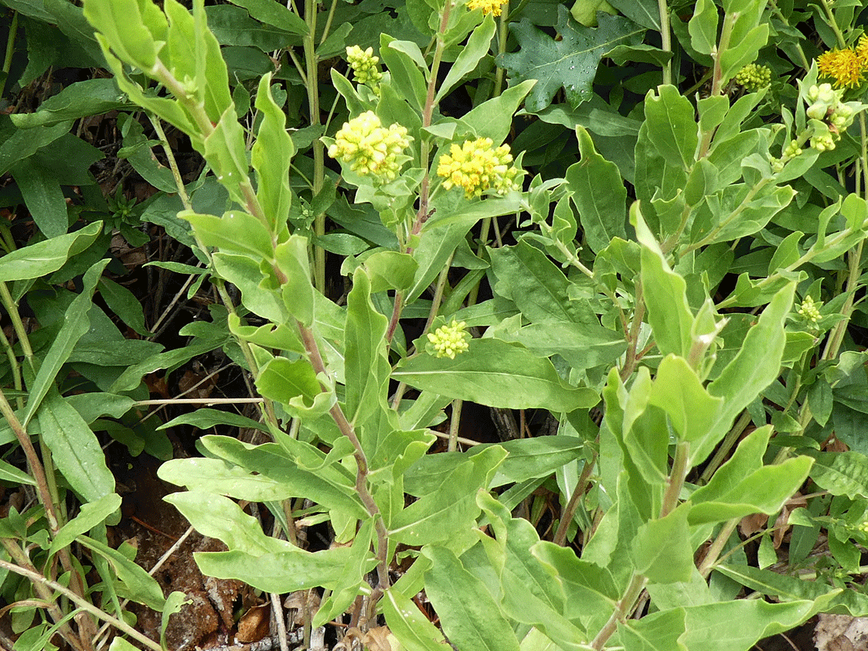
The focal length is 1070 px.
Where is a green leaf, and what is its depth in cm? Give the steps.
Pixel: (495, 378)
Opposite edges: (397, 366), (597, 393)
Apparent size = √((597 − 397)² + (393 − 366)²) = 202 px
True size ≈ 8.0 cm
Distance = focal length × true size ÷ apparent size = 1070 × 8.0 ÷ 202 = 42.4 cm
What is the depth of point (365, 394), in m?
0.366
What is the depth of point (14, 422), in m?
0.577
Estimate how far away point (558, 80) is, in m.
0.583
